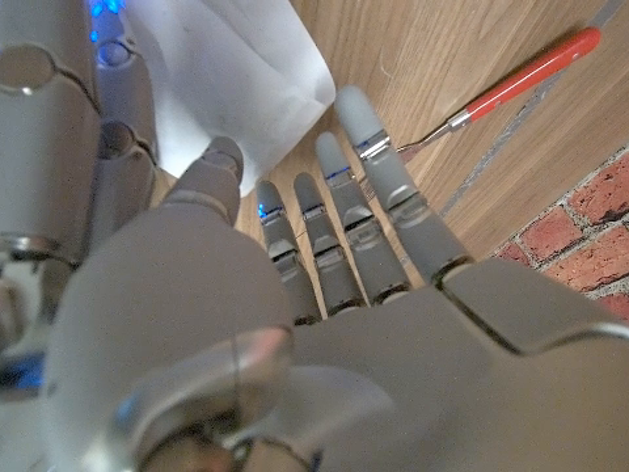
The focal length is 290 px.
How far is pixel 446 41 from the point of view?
0.181 meters

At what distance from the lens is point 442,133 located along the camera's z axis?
0.790 ft

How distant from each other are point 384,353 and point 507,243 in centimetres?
62.4

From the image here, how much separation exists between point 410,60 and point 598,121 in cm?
28.8

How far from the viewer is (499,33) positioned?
190 millimetres

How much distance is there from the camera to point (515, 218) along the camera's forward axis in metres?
0.481

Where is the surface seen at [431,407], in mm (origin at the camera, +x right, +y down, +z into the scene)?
(21, 29, 52)

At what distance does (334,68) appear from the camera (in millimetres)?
170

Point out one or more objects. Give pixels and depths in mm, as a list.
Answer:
- fork (510, 85): 217 mm

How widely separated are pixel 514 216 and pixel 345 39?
1.460ft

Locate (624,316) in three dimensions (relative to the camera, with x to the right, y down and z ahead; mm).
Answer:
(452, 109, 425)

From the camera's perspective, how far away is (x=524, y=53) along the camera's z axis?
210 millimetres

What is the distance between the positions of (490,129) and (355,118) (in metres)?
0.197

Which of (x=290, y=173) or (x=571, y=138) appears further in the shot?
(x=571, y=138)

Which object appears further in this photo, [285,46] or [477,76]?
[477,76]

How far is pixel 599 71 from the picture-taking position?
0.256m

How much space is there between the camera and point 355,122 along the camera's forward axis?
0.134 meters

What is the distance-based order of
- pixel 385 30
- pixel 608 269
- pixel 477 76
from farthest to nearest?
pixel 608 269 > pixel 477 76 > pixel 385 30
